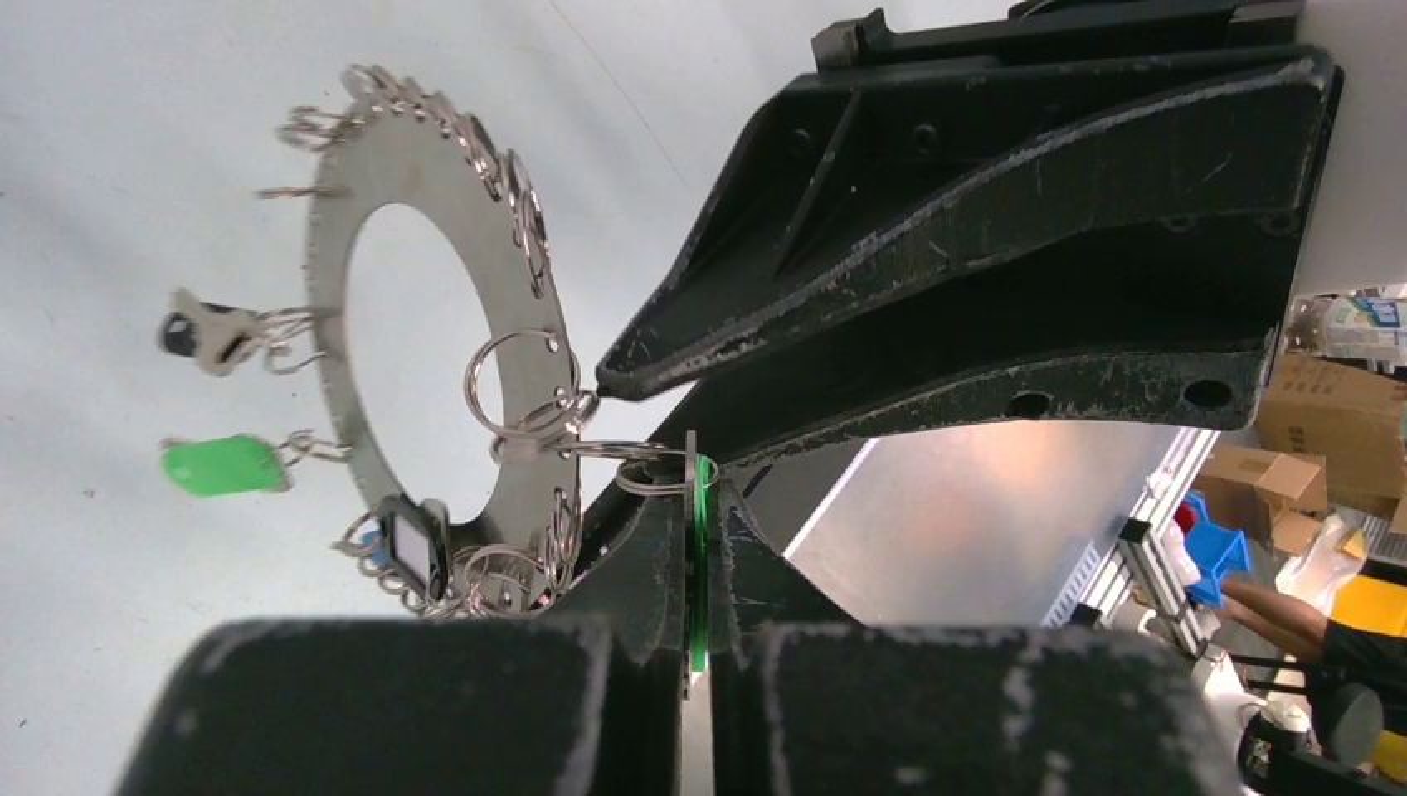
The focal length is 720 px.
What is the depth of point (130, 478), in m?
0.323
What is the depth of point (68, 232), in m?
0.302
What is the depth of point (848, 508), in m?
0.567
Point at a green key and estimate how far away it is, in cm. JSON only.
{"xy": [226, 465], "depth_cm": 34.3}
